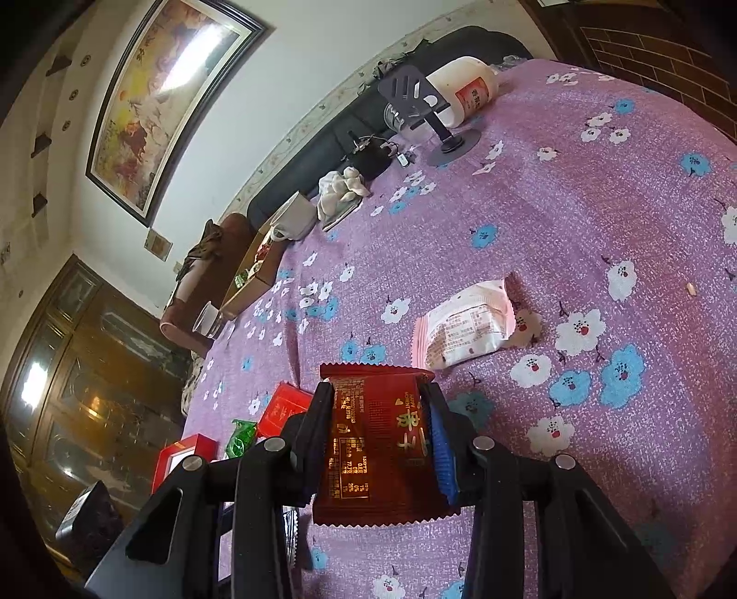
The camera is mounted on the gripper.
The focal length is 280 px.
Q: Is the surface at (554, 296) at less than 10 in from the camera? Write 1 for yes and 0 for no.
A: 1
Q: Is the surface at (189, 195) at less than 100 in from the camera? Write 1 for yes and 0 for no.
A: 1
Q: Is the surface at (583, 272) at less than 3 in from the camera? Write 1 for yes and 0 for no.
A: 0
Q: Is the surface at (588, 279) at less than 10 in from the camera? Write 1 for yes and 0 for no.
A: 1
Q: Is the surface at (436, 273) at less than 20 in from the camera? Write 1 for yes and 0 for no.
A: 1
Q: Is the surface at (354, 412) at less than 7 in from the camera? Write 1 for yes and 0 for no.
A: 1
